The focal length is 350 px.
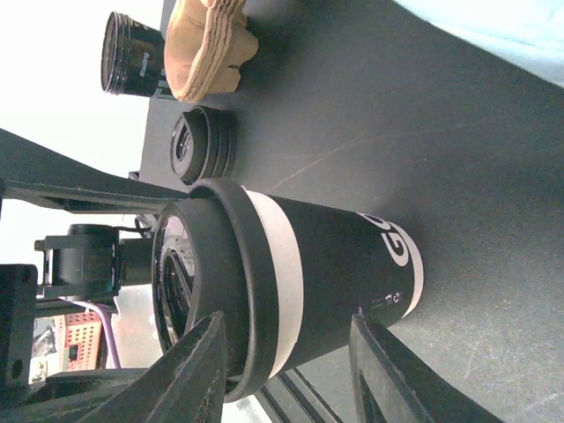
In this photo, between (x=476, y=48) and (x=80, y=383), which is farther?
(x=476, y=48)

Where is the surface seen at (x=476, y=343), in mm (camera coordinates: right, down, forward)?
(93, 62, 161)

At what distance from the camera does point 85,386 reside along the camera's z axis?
0.134 m

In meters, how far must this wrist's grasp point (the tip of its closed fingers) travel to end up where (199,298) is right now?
0.029

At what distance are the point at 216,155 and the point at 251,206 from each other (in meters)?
0.232

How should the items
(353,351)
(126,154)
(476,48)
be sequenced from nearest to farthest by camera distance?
(353,351)
(476,48)
(126,154)

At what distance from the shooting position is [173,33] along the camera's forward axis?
13.88 inches

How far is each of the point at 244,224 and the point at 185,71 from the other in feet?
0.934

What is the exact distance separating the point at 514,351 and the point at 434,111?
120 mm

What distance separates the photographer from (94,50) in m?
0.606

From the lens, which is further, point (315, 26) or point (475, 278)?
point (315, 26)

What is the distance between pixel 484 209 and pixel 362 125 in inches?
3.63

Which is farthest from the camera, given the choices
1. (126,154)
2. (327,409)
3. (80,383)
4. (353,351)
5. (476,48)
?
(126,154)

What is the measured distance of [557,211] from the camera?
0.452ft

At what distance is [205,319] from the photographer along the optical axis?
0.090 metres

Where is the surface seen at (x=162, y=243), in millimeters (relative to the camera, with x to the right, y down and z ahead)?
(-48, 13, 142)

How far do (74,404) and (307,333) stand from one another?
81 millimetres

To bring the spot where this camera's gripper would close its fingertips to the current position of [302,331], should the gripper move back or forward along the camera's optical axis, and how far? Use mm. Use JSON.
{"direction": "forward", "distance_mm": 25}

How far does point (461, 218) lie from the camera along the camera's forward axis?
0.553 feet

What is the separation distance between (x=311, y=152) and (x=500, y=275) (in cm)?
15.0

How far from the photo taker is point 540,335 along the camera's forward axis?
0.141 m

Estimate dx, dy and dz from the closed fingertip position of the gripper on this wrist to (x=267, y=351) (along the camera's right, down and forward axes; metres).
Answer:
(-0.006, 0.011, 0.014)

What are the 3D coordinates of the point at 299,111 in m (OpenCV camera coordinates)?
(0.016, -0.080, 0.273)

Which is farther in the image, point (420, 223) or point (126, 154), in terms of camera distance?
point (126, 154)

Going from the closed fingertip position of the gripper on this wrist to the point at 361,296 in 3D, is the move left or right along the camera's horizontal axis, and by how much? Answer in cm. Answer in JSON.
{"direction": "right", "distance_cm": 3.1}

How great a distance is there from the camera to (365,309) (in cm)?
14.5

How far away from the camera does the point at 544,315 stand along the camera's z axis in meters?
0.140
